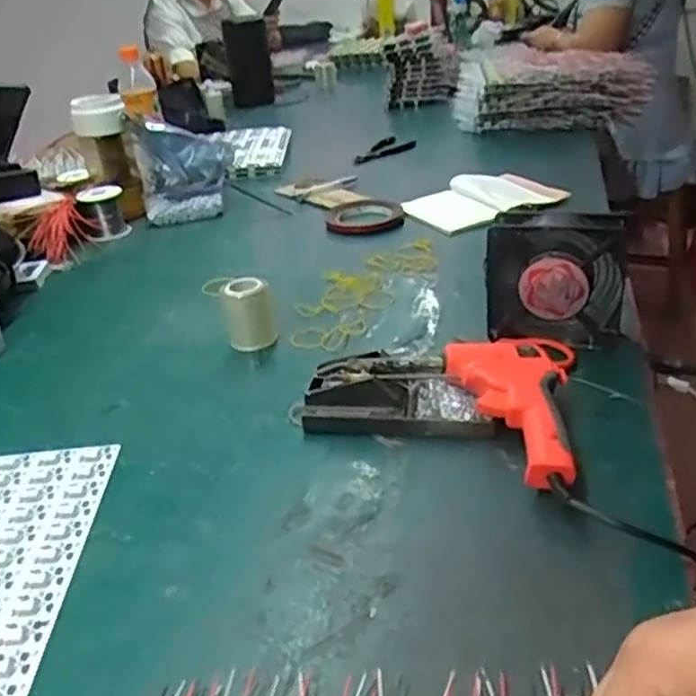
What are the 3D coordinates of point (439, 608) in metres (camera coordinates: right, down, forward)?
(0.056, 0.161, 0.430)

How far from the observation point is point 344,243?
987mm

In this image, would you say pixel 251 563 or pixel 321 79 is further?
pixel 321 79

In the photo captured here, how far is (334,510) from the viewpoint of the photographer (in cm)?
50.8

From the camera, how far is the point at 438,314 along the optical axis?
0.749m

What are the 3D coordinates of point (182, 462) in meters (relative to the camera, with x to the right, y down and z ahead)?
(-0.135, 0.094, 0.573)

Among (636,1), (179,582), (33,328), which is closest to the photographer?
(179,582)

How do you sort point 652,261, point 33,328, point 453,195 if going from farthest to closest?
1. point 652,261
2. point 453,195
3. point 33,328

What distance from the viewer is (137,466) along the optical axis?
0.573m

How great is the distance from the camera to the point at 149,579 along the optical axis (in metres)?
0.464

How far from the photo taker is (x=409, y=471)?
21.01 inches

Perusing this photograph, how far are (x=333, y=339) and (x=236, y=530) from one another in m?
0.279

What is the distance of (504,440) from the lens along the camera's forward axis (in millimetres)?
548

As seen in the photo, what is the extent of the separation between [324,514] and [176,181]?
2.607 feet

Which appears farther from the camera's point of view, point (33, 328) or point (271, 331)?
point (33, 328)

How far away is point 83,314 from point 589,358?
0.572 m

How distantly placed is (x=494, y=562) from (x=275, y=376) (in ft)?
0.997

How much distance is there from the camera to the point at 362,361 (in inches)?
23.28

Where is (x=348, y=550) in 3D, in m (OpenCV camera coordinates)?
(0.001, 0.137, 0.473)

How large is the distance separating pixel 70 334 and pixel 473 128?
38.11 inches

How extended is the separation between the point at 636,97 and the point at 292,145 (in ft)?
3.575

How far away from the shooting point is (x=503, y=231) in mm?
636
